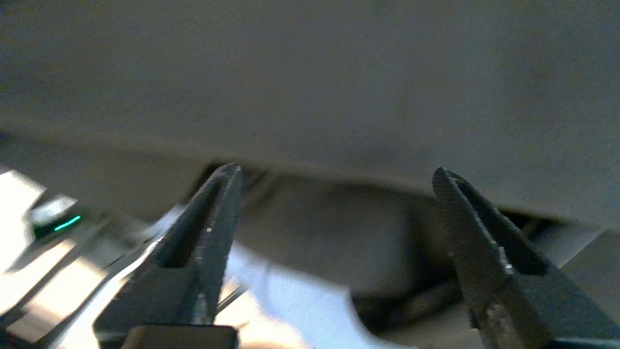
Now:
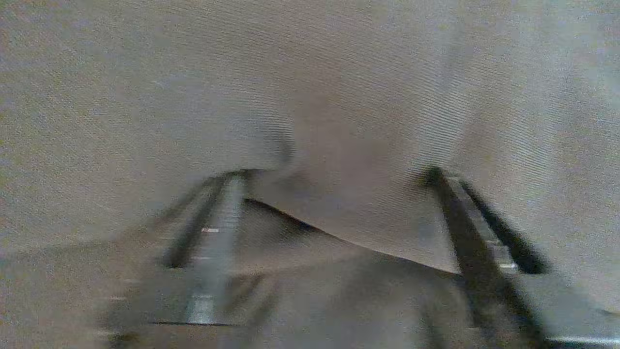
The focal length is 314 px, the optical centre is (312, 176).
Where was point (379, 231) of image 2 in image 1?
[349, 122]
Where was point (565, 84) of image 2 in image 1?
out of view
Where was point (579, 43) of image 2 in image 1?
out of view
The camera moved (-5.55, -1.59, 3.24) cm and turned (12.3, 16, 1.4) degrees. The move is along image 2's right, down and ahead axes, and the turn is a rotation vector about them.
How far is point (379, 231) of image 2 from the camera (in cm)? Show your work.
Same point in image 1: (349, 122)
Lens distortion: small
With the camera's turn undone = (349, 122) rotated by (-12.3, -16, -1.4) degrees = (260, 190)
Parallax in x = 260 − 379 = -119 px
Pixels from centre = 260 − 312 = -52 px
Depth = (focal length × move right − pixels from centre × move ahead) / parallax = (314 × (-5.55) − (-52) × 3.24) / (-119) = (-1742.7 − (-168.48)) / (-119) = -1574.22 / (-119) = 13.2 cm
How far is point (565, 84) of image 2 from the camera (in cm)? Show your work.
Same point in image 1: out of view, so can't triangulate
Depth ≈ 12.7 cm
